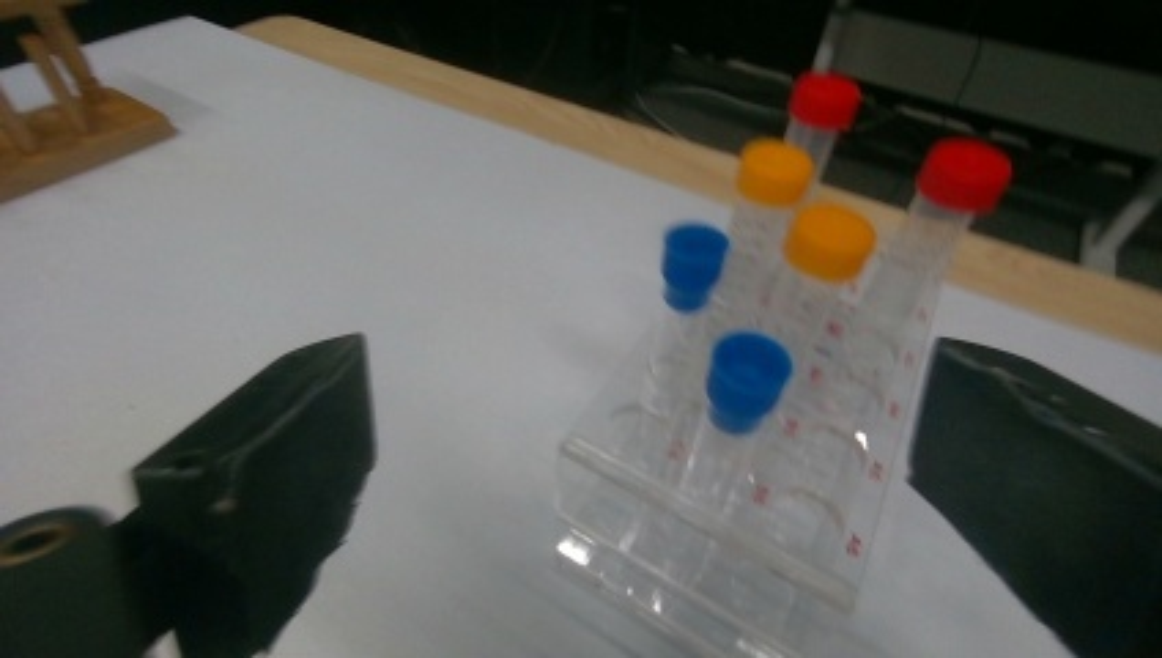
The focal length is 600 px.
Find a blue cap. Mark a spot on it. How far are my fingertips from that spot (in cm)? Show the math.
Where the fingertips would meet: at (627, 363), depth ≈ 11.2 cm
Blue cap: at (694, 239), depth ≈ 14.8 cm
Forward = object depth − fingertip depth = 14.8 − 11.2 = 3.6 cm
Right of the fingertips ≈ 2.0 cm
Down from the fingertips ≈ -2.9 cm
Total distance = √(forward² + right² + down²) = √(3.6² + 2.0² + (-2.9)²) = 5.0 cm
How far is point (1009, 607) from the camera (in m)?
0.205
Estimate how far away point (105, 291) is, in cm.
29.0
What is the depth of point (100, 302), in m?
0.285
